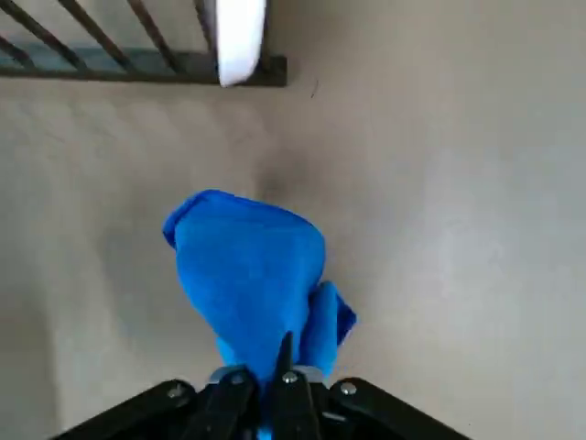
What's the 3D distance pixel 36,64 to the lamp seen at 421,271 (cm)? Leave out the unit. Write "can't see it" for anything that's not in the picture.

can't see it

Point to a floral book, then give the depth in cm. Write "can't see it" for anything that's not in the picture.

can't see it

